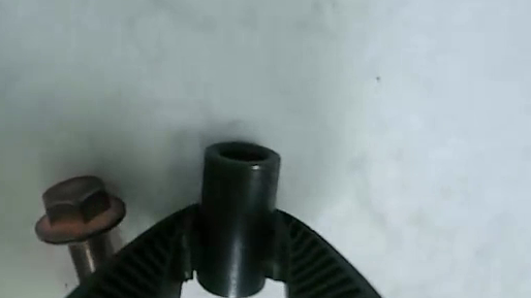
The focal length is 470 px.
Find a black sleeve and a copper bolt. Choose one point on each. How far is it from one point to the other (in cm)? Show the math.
Black sleeve: at (237, 214), depth ≈ 11.3 cm
Copper bolt: at (81, 214), depth ≈ 11.6 cm
Difference across the image ≈ 3.8 cm
Depth difference = 11.6 - 11.3 = 0.3 cm
Distance = sqrt(difference across the image^2 + depth difference^2) = sqrt(3.8^2 + 0.3^2) = 3.8 cm
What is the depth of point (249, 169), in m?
0.110
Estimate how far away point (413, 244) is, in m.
0.135
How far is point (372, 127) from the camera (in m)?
0.125
